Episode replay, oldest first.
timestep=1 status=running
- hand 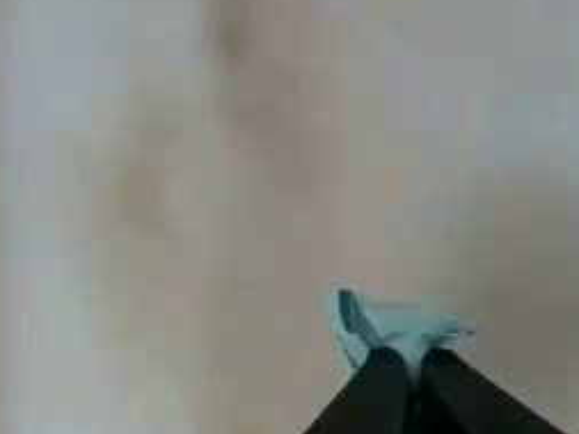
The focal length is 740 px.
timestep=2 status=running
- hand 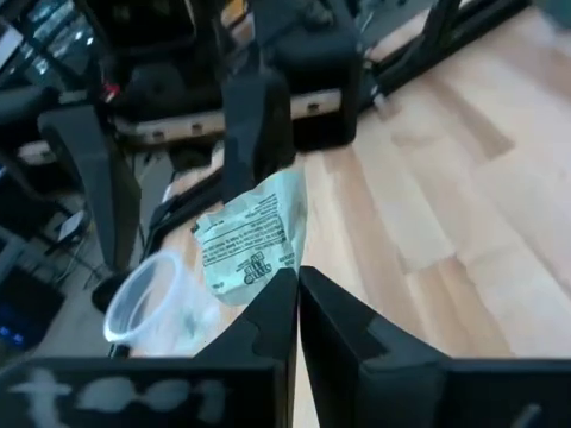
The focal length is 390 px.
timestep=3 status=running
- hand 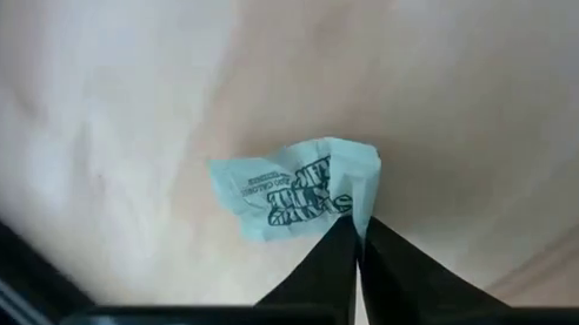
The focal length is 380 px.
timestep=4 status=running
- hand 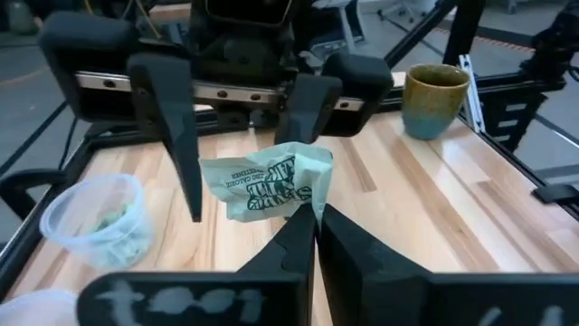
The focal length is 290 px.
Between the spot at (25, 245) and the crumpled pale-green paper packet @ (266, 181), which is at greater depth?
The spot at (25, 245).

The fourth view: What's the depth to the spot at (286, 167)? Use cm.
11.3 cm.

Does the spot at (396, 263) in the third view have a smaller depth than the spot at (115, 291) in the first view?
Yes.

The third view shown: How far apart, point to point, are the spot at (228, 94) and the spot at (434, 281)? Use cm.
7.9 cm.

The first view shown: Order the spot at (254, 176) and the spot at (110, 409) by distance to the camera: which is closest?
The spot at (254, 176).

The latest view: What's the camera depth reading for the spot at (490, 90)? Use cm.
62.5 cm.

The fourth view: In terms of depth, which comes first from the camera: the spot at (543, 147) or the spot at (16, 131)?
The spot at (543, 147).

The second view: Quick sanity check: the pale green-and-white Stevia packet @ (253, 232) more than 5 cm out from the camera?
Yes.

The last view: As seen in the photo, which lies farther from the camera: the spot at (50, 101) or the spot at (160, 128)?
The spot at (50, 101).

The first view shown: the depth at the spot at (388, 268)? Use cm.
12.7 cm.

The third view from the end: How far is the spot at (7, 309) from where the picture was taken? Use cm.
271.3 cm.

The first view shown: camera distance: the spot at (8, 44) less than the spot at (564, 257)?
No.

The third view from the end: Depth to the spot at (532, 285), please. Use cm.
25.9 cm.

